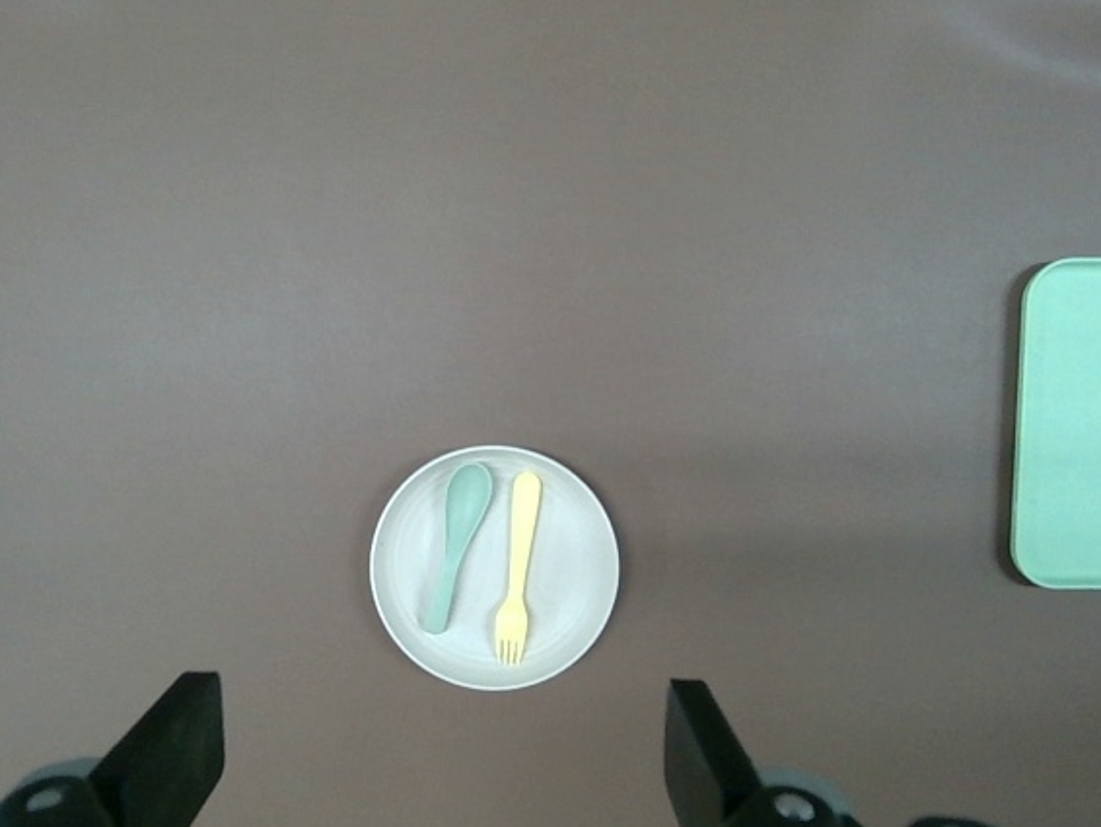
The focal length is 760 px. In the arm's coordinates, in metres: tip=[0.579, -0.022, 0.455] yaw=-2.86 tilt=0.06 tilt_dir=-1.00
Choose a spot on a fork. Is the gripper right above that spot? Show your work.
Fork: at (528, 487)
Spot straight below the gripper: (491, 498)
Error right in the picture ~ 0.029 m
Error up in the picture ~ 0.008 m
Picture right, in the arm's axes = (cos(yaw), sin(yaw)) = (cos(-2.86), sin(-2.86)) = (-0.961, -0.278)
Picture up, in the arm's axes = (-sin(yaw), cos(yaw)) = (0.278, -0.961)
Move = error right * picture right + error up * picture up = 0.029 * (-0.961, -0.278) + 0.008 * (0.278, -0.961) = (-0.026, -0.016) m
Target = tip + move = (0.579, -0.022) + (-0.026, -0.016) = (0.553, -0.038) m
Distance to move = sqrt((-0.026)**2 + (-0.016)**2) = 0.031 m
Lined up (within 0.02 m)? 0.031 >= 0.02, so no
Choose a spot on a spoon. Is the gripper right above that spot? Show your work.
Spoon: at (471, 485)
Spot straight below the gripper: (491, 498)
Error right in the picture ~ -0.016 m
Error up in the picture ~ 0.011 m
Picture right, in the arm's axes = (cos(yaw), sin(yaw)) = (cos(-2.86), sin(-2.86)) = (-0.961, -0.278)
Picture up, in the arm's axes = (-sin(yaw), cos(yaw)) = (0.278, -0.961)
Move = error right * picture right + error up * picture up = -0.016 * (-0.961, -0.278) + 0.011 * (0.278, -0.961) = (0.018, -0.006) m
Target = tip + move = (0.579, -0.022) + (0.018, -0.006) = (0.597, -0.028) m
Distance to move = sqrt(0.018**2 + (-0.006)**2) = 0.019 m
Lined up (within 0.02 m)? 0.019 < 0.02, so yes
